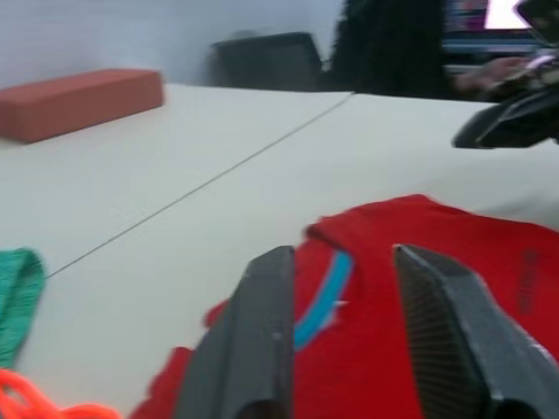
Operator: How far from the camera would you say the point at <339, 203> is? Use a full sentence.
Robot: Looking through the camera, the point at <339, 203> is about 36.9 cm away.
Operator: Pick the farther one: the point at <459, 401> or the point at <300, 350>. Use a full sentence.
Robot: Between the point at <459, 401> and the point at <300, 350>, the one lying at greater depth is the point at <300, 350>.
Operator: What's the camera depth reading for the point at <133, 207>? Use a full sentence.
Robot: The point at <133, 207> appears at a camera distance of 38.3 cm.
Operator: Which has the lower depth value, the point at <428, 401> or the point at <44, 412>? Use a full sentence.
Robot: The point at <428, 401> and the point at <44, 412> differ in depth, and the closer of them is the point at <428, 401>.
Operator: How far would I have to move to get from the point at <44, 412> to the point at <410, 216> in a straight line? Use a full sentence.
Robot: The point at <44, 412> and the point at <410, 216> are 24.6 cm apart.
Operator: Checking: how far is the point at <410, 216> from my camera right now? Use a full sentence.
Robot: Measured from the camera, the point at <410, 216> is 31.9 cm away.
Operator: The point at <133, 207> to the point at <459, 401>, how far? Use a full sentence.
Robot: The actual distance between the point at <133, 207> and the point at <459, 401> is close to 35.5 cm.
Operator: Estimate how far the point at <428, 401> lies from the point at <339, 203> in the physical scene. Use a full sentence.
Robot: In the real scene, the point at <339, 203> and the point at <428, 401> are separated by 29.5 cm, point to point.
